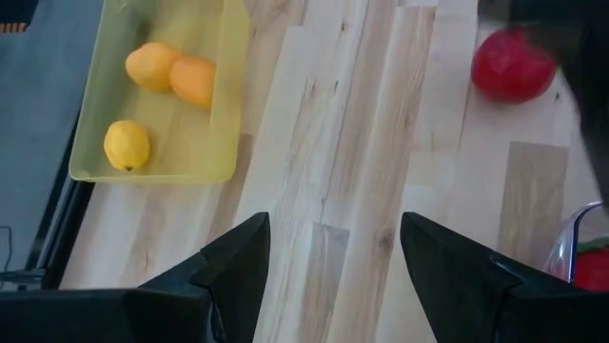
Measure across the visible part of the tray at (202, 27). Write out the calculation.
Real size ≈ 19.3 cm
Edge pixels: (87, 83), (241, 98)
Size in pixels = √((241 - 87)² + (98 - 83)²) = 155 px
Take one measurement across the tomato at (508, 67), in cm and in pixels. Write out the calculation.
Real size ≈ 6.4 cm
Edge pixels: (484, 42), (537, 96)
Size in pixels = √((537 - 484)² + (96 - 42)²) = 76 px
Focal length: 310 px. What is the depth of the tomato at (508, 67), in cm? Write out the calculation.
Distance = focal length × real size / size in pixels = 310 × 6.4 / 76 = 26.1 cm
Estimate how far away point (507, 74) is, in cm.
25.2
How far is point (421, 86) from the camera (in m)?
0.33
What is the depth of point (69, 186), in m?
0.41
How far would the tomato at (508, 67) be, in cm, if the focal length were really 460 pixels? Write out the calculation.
Distance = focal length × real size / size in pixels = 460 × 6.4 / 76 = 38.7 cm
